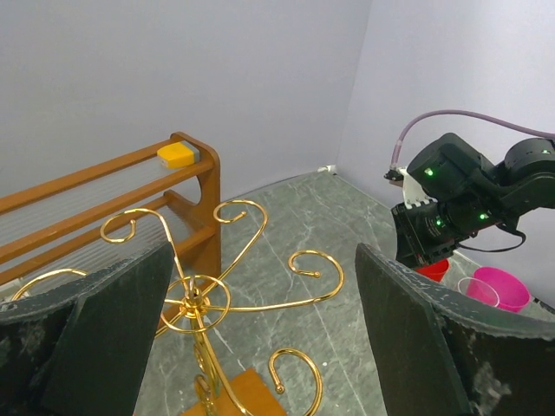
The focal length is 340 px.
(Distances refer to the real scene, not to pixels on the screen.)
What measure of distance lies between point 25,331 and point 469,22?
0.904 meters

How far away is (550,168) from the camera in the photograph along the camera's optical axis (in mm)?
352

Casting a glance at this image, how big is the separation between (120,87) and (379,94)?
26.23 inches

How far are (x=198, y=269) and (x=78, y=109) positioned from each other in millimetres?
370

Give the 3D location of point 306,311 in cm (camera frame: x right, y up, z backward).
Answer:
(5.9, -19.8, -66.5)

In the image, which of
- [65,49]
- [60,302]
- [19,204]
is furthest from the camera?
[65,49]

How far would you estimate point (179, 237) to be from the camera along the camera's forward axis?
640mm

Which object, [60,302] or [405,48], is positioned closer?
[60,302]

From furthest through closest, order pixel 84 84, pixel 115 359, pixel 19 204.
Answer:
pixel 84 84 > pixel 19 204 > pixel 115 359

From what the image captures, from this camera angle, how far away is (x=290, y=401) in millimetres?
525

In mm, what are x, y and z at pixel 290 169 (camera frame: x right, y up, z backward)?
(41, 126, -1052)

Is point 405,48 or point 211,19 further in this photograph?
point 405,48

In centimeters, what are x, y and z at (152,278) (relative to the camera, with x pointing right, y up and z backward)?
(-4.8, -2.6, -13.0)

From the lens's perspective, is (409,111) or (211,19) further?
(409,111)

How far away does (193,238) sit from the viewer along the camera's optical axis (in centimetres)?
56.8

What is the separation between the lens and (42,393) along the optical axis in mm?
75

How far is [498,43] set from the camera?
68.9 cm

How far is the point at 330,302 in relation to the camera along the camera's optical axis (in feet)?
2.249

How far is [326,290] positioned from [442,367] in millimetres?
649

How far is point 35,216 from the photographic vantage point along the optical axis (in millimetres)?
395

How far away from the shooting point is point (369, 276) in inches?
5.14

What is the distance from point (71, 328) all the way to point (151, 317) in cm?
5.0

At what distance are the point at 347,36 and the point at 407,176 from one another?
1.838 ft
